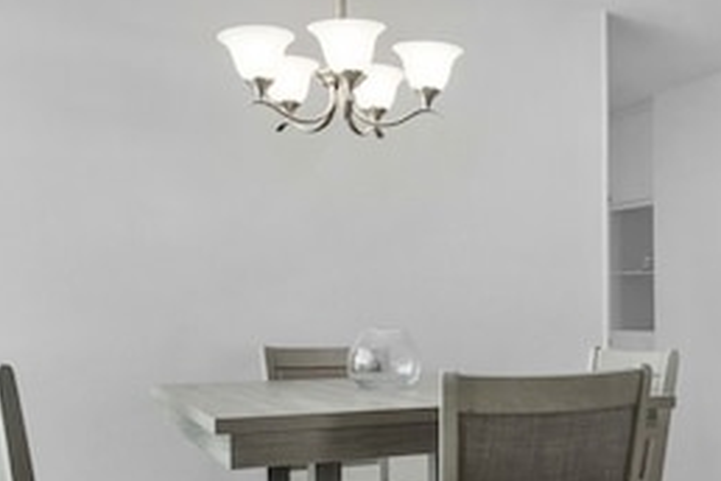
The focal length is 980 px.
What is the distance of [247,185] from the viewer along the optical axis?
12.1 feet

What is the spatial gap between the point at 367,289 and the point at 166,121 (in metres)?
0.92

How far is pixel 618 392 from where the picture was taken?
1.72 meters

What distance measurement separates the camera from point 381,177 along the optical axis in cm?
385

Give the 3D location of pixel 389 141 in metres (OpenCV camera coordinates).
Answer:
(0.13, -0.38, 3.87)

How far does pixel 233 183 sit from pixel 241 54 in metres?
1.14

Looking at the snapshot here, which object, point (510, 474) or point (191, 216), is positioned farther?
point (191, 216)

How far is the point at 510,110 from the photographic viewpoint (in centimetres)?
405

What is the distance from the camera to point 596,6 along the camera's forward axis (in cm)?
420

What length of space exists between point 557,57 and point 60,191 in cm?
202

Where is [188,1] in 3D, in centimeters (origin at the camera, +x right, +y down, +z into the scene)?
(-57, -82, 368)

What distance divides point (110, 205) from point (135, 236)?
127 millimetres

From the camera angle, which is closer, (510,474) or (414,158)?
(510,474)

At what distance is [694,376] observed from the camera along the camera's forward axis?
532cm

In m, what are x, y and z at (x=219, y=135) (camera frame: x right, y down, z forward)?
(-0.48, -0.36, 3.66)

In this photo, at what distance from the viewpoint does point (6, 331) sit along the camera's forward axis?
3404mm

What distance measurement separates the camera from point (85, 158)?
353 centimetres

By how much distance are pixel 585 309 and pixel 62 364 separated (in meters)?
2.02

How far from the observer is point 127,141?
3.57 metres

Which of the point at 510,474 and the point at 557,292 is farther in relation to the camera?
the point at 557,292

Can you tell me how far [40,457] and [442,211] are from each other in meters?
1.68
